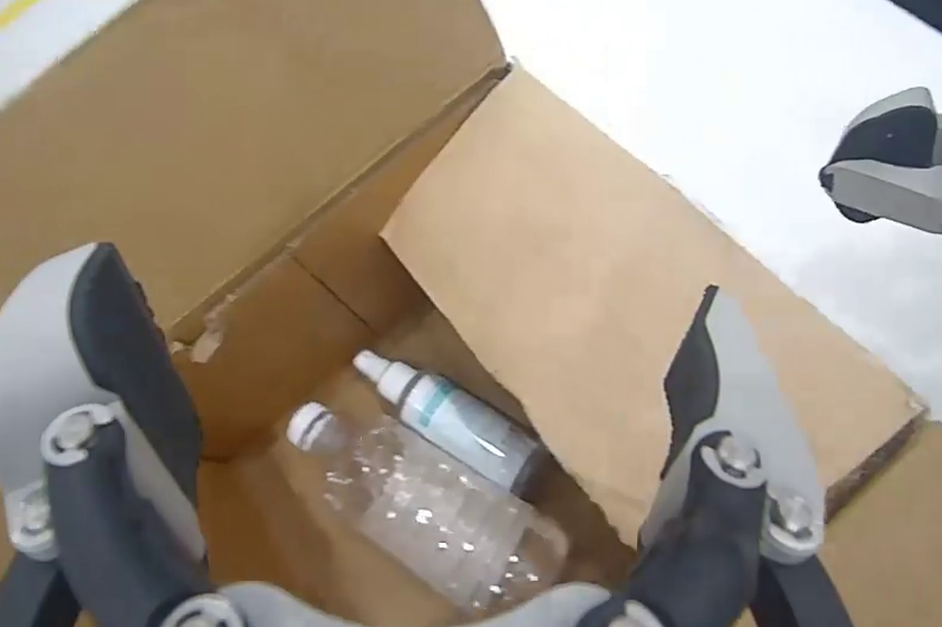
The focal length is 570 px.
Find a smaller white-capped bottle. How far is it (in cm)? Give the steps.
Position in the image: (454, 420)
Edges: (356, 356), (536, 473)
Apparent size = √((536 − 356)² + (473 − 356)²) = 215 px
Physical size ≈ 14.0 cm
Depth = focal length × physical size / apparent size = 570 × 14.0 / 215 = 37.1 cm
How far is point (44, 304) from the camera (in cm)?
9.1
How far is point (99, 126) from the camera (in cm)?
23.1
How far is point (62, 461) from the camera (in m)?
0.075
